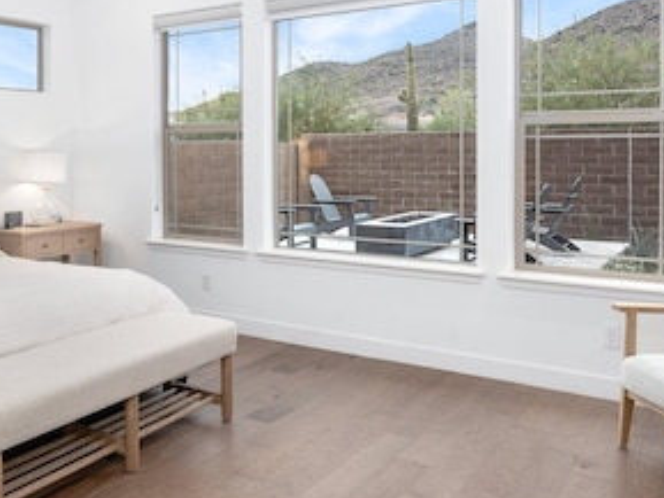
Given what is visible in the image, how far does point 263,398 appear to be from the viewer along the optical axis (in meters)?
3.84

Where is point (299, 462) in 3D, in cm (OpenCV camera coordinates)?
(-14, 84, 311)

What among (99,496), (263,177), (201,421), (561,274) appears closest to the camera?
(99,496)

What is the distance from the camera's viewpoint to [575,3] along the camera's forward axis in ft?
13.0

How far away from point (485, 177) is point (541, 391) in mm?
1124

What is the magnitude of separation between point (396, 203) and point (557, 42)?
4.12 feet

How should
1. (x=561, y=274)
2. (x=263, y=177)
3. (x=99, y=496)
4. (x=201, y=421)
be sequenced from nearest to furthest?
(x=99, y=496), (x=201, y=421), (x=561, y=274), (x=263, y=177)

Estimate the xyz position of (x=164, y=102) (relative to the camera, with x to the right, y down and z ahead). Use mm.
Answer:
(-1224, -1071, 5340)

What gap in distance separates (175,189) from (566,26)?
2.79m

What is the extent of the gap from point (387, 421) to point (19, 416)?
1.75m

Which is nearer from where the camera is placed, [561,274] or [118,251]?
[561,274]

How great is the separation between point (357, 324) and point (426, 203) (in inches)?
32.7

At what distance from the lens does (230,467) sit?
9.95 feet

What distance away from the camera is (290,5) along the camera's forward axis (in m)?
4.64

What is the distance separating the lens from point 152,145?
532cm

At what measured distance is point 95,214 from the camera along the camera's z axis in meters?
5.63

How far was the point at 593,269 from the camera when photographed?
13.5 feet

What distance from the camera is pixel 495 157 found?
13.7 ft

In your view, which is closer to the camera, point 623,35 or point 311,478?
point 311,478

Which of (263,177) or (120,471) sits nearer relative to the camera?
(120,471)

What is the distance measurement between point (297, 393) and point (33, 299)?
1.44 meters

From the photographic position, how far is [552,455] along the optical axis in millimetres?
3297

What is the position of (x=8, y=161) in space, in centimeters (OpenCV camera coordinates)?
(-232, -62, 513)
